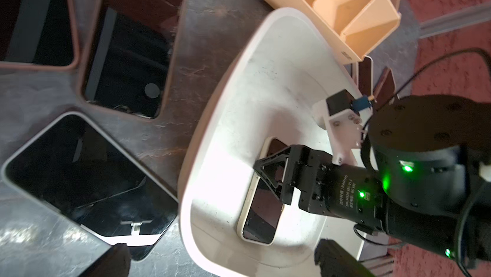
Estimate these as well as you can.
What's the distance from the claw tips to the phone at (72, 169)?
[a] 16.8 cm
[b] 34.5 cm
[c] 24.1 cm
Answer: a
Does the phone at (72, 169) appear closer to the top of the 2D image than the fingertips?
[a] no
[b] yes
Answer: b
